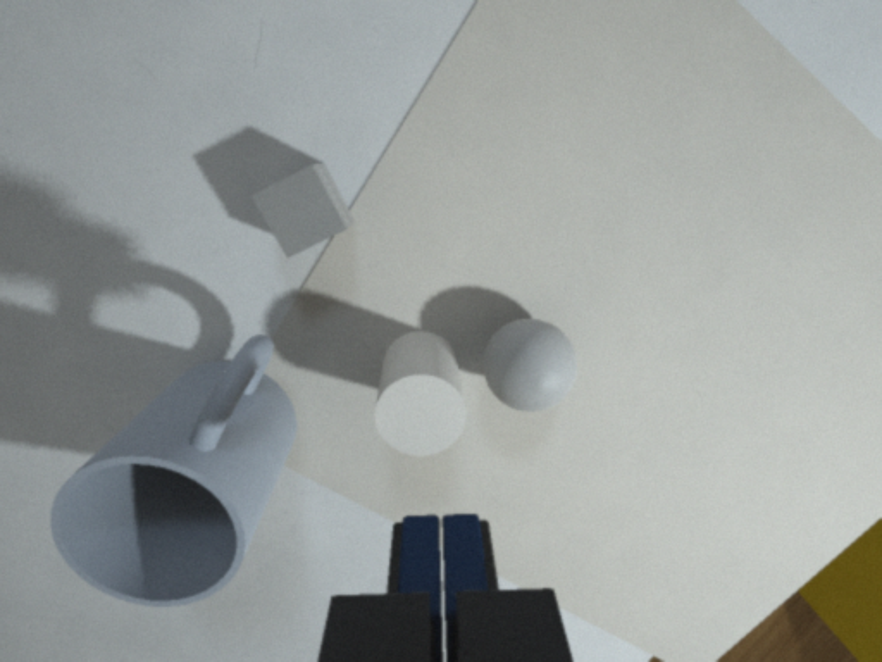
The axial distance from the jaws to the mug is 7.8 centimetres.
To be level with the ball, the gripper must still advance 8.2 centimetres.
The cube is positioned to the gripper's left.
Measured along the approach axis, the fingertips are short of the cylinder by 7.0 centimetres.
